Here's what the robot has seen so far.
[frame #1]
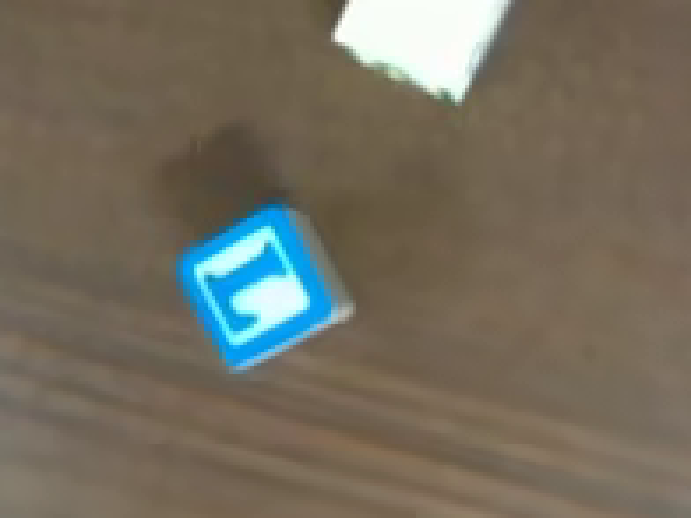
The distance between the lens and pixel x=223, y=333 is 27.7 cm.
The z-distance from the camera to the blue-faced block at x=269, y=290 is 27.5 cm.
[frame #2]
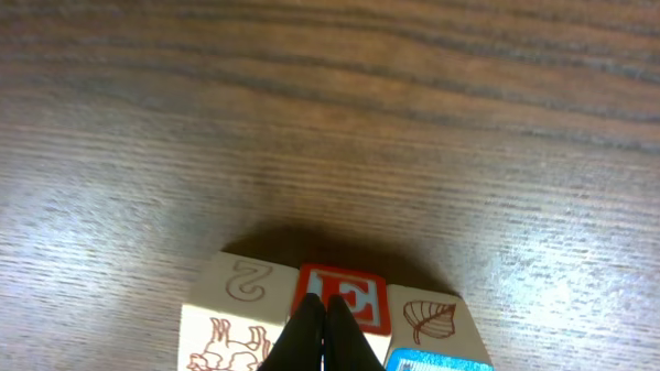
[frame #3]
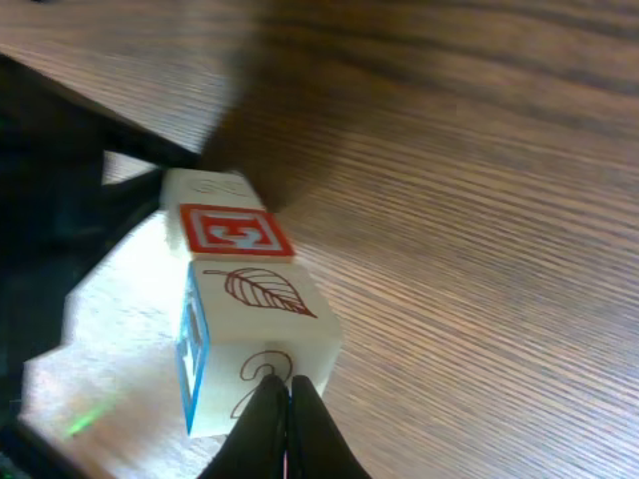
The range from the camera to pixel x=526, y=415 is 14.3 cm.
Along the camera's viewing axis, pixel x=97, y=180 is 8.2 cm out.
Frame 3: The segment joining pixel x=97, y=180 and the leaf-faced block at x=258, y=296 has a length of 4.2 cm.
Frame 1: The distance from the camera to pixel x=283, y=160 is 30.7 cm.
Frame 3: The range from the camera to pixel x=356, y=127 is 14.1 cm.
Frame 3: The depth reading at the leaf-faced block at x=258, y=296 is 9.7 cm.
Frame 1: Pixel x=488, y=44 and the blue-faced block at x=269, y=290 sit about 8.3 cm from each other.
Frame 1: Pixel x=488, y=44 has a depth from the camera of 29.8 cm.
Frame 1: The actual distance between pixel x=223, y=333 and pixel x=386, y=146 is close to 6.6 cm.
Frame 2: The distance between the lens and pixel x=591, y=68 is 10.2 cm.
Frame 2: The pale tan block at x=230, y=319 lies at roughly 10.2 cm from the camera.
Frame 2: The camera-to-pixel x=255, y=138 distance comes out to 11.5 cm.
